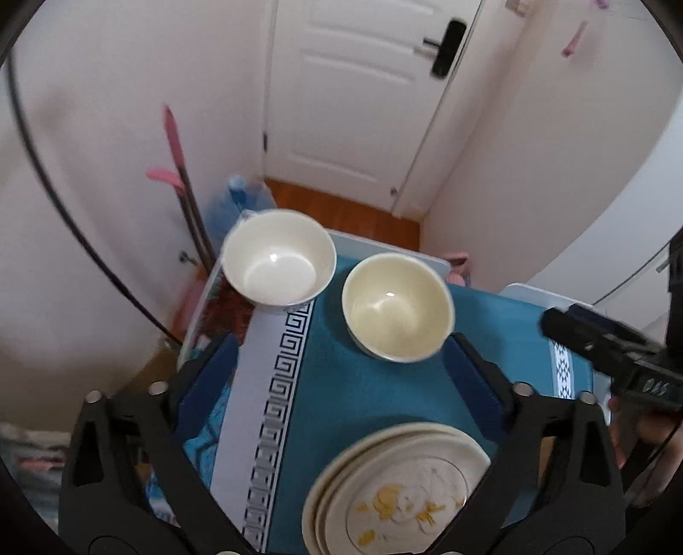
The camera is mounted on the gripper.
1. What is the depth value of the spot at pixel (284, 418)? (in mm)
About 217mm from the camera.
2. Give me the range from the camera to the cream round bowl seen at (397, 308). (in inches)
Around 11.3in.
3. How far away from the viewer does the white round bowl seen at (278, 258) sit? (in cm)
29.0cm or so.
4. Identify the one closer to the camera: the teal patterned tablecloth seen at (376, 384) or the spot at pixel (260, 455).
The spot at pixel (260, 455) is in front.
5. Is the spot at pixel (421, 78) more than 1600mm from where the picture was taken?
No.
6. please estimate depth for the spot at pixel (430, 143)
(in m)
Looks like 1.033m.
